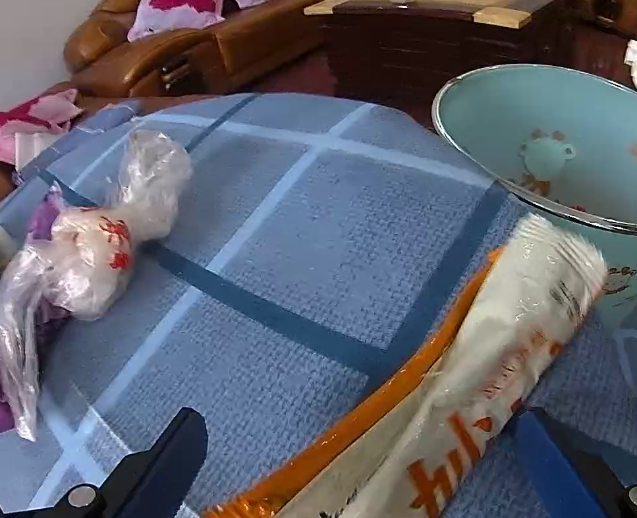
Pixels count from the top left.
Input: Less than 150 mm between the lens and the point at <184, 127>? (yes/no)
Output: no
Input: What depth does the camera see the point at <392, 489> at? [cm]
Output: Approximately 9.0 cm.
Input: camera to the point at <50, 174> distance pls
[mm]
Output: Approximately 340 mm.
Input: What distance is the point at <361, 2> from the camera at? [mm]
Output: Approximately 1232 mm.
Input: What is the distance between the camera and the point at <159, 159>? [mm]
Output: Looks like 220 mm.
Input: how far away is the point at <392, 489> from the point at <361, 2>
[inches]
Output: 59.2 in
